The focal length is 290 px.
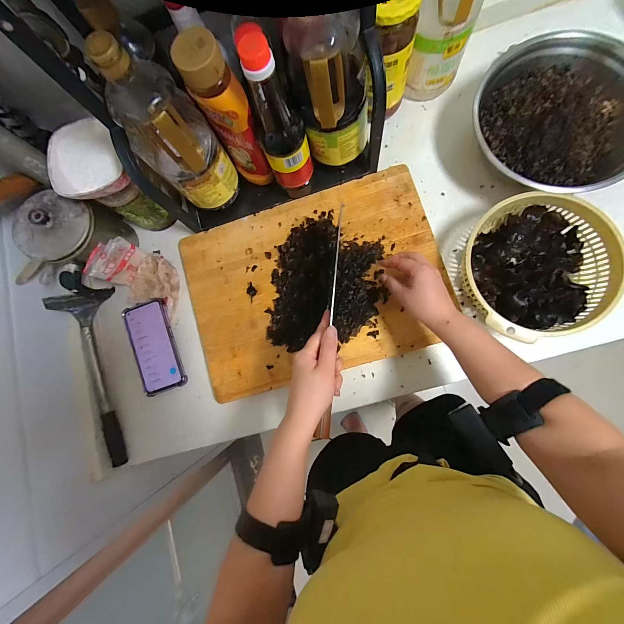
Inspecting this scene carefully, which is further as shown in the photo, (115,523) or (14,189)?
(115,523)

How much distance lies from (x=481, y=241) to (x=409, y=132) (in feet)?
0.782

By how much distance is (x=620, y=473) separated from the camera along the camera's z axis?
0.741 ft

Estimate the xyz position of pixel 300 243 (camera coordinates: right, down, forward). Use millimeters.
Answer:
(-20, -117, 500)

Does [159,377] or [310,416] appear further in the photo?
[159,377]

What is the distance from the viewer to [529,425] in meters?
0.283

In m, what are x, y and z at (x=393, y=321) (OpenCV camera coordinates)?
(0.133, 0.016, 0.475)

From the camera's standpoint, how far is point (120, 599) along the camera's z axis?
0.858 meters

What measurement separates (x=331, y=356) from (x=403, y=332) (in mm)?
172

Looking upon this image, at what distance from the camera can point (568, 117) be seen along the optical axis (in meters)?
0.424

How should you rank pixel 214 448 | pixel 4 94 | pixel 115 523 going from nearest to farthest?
pixel 4 94 < pixel 115 523 < pixel 214 448

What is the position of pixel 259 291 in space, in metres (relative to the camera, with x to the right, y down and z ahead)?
(-0.093, -0.037, 0.516)

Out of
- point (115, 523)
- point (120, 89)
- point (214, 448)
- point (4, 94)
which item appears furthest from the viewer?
point (214, 448)

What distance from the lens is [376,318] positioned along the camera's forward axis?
48.1 centimetres

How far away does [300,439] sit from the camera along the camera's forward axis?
323 millimetres

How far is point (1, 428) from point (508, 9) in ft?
3.436

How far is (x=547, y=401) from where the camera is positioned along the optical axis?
0.281m

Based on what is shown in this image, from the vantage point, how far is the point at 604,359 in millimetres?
1273

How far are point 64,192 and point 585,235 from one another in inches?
29.95

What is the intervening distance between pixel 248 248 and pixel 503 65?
482 mm

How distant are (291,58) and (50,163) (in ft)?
1.225

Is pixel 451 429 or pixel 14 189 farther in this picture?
pixel 451 429

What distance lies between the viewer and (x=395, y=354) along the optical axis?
47.4 centimetres
